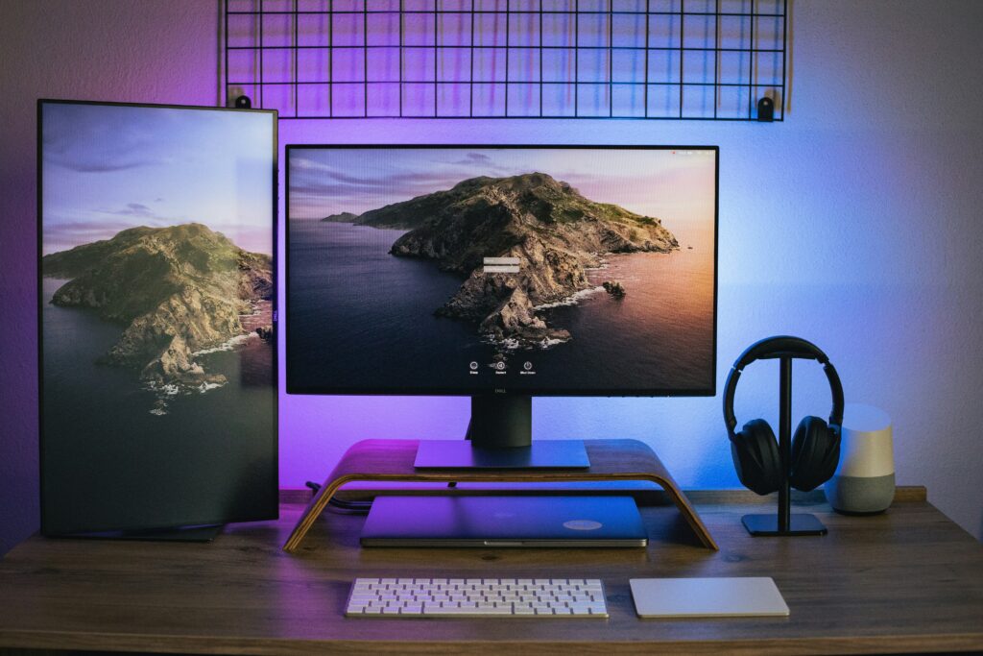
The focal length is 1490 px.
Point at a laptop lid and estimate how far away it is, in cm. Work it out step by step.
Location: (504, 522)
Opposite edges: (365, 523), (642, 523)
Apparent span = 642 - 365 = 277 px
Actual span ≈ 34.2 cm
Distance from the camera = focal length * actual span / apparent span = 1490 * 34.2 / 277 = 184.0 cm
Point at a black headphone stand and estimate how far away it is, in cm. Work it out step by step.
Location: (784, 489)
Opposite edges: (782, 534), (786, 355)
Apparent span = sqrt((786 - 782)^2 + (534 - 355)^2) = 179 px
Actual span ≈ 22.4 cm
Distance from the camera = focal length * actual span / apparent span = 1490 * 22.4 / 179 = 186.5 cm
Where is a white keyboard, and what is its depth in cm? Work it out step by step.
Location: (477, 598)
Opposite edges: (349, 598), (603, 598)
Apparent span = 603 - 349 = 254 px
Actual span ≈ 27.8 cm
Distance from the camera = focal length * actual span / apparent span = 1490 * 27.8 / 254 = 163.1 cm
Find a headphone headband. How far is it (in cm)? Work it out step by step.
Location: (781, 352)
Opposite edges: (728, 376), (835, 370)
Apparent span = sqrt((835 - 728)^2 + (376 - 370)^2) = 107 px
Actual span ≈ 13.5 cm
Distance from the camera = focal length * actual span / apparent span = 1490 * 13.5 / 107 = 188.0 cm
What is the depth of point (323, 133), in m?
2.039
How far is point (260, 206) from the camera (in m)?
1.851
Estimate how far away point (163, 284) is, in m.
1.827
